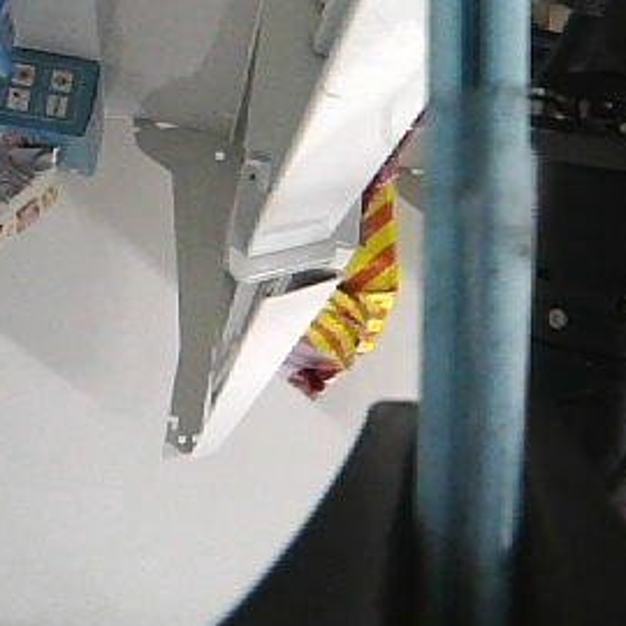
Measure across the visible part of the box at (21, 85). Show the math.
True size ≈ 10.1 cm
Edges: (13, 147), (27, 49)
Apparent size = √((27 - 13)² + (147 - 49)²) = 99 px
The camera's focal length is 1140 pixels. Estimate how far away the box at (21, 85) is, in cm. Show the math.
Distance = focal length × true size / apparent size = 1140 × 10.1 / 99 = 116.3 cm
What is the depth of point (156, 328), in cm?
138.6
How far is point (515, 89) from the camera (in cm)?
8.8
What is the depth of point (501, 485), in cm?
9.2
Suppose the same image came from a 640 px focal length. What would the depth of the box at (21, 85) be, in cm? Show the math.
Distance = focal length × true size / apparent size = 640 × 10.1 / 99 = 65.3 cm
